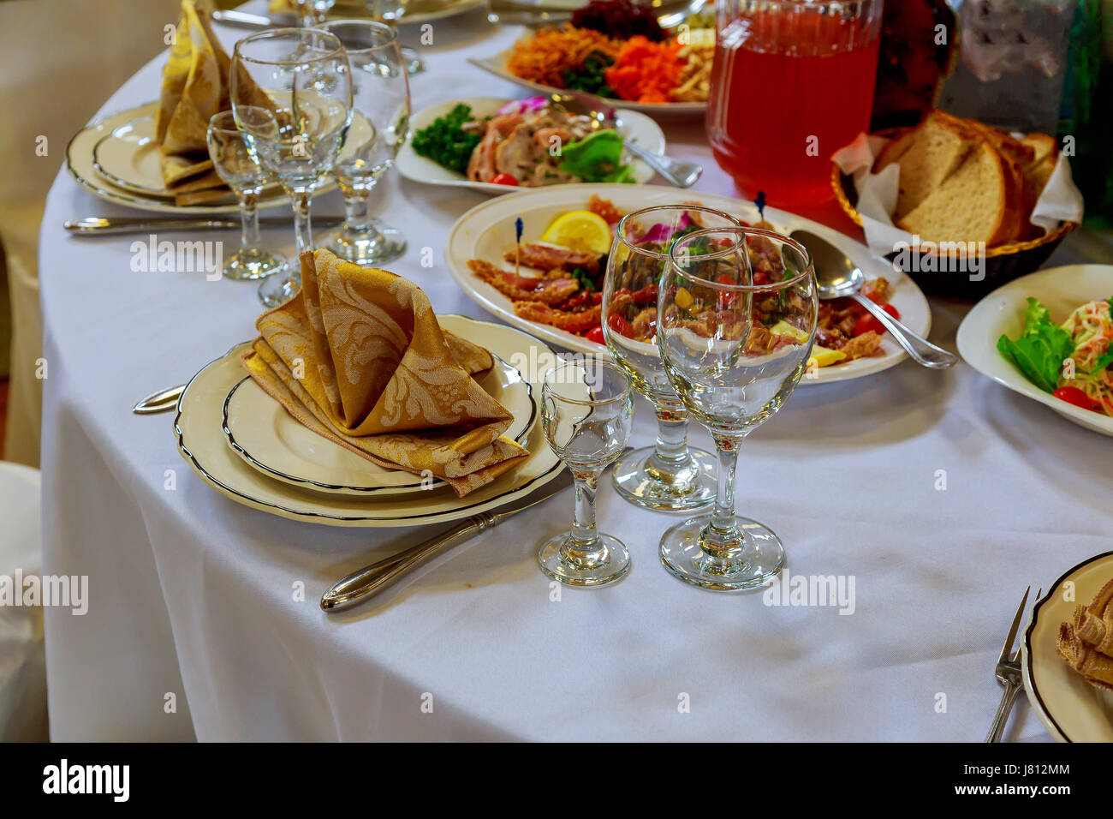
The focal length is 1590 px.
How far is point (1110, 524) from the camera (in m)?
0.93
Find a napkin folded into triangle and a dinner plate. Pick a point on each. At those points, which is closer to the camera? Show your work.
Napkin folded into triangle: at (383, 374), depth ≈ 93.1 cm
Dinner plate: at (562, 199), depth ≈ 126.7 cm
Depths: 93.1 < 126.7
Closer to the camera: napkin folded into triangle
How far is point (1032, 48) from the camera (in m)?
1.21
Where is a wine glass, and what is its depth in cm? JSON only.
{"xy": [734, 378], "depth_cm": 83.1}
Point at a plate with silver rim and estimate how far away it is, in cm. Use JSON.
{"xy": [344, 506], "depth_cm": 88.6}
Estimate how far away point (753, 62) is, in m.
1.23
